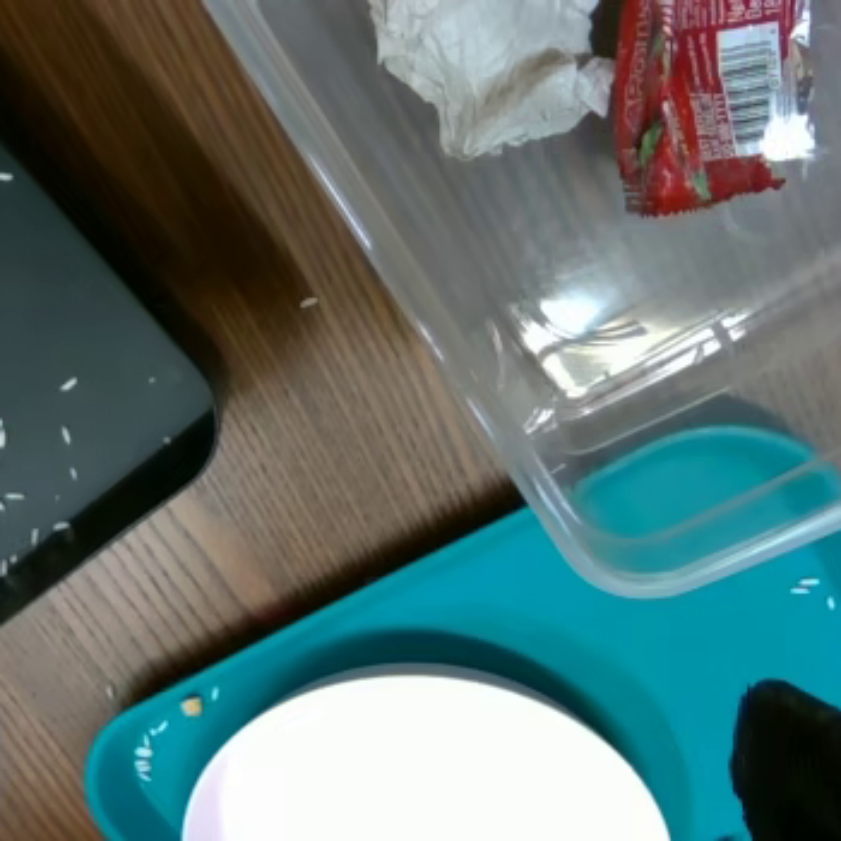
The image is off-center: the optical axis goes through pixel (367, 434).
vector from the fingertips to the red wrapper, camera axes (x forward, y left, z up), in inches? 4.1, -3.6, 4.9
